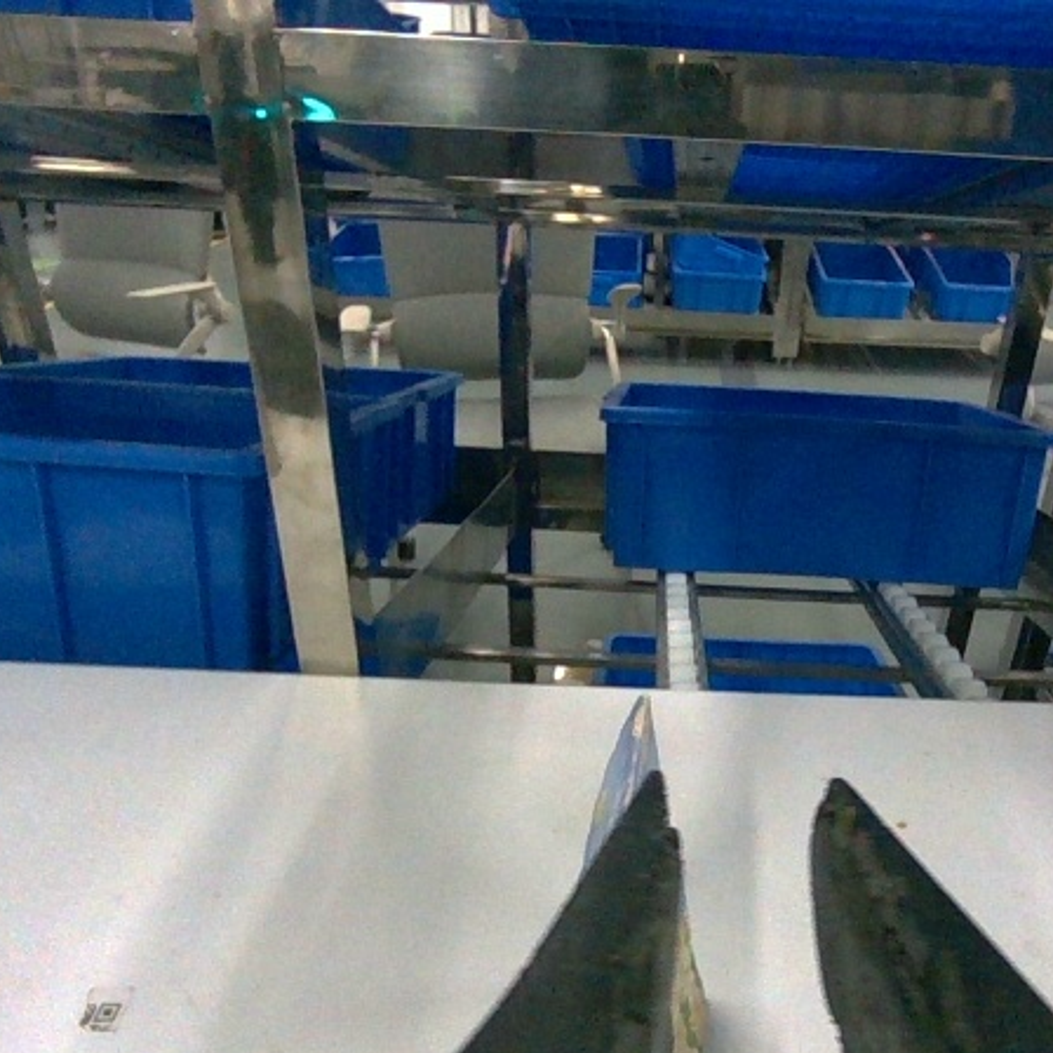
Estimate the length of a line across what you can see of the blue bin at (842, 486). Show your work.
True size ≈ 44.7 cm
Edges: (608, 474), (1035, 497)
Size in pixels = √((1035 - 608)² + (497 - 474)²) = 428 px
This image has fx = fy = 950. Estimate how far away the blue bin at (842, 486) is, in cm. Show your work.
Depth = focal length × true size / size in pixels = 950 × 44.7 / 428 = 99.2 cm
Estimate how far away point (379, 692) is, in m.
0.57
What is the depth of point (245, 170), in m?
0.45
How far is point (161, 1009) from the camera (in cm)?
38.2
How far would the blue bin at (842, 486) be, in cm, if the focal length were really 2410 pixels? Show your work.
Depth = focal length × true size / size in pixels = 2410 × 44.7 / 428 = 251.7 cm
